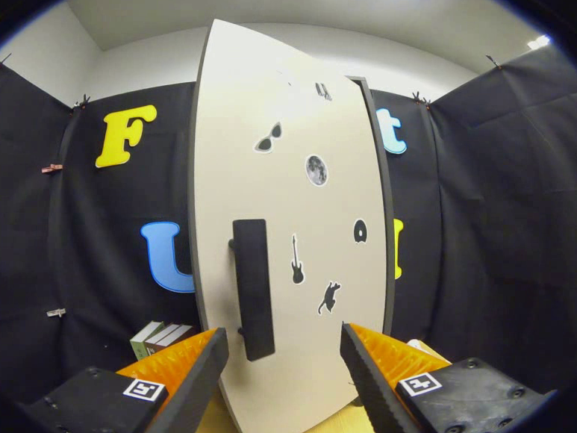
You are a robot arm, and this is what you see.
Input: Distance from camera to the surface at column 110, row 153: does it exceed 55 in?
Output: No
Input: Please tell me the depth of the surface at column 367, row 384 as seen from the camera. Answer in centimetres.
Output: Approximately 8.6 cm
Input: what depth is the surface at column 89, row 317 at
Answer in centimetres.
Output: Approximately 60.1 cm
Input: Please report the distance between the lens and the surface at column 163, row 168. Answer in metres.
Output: Approximately 0.752 m
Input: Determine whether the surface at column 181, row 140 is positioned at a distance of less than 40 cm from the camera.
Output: No
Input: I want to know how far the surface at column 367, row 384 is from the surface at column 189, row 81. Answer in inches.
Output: Approximately 46.9 in
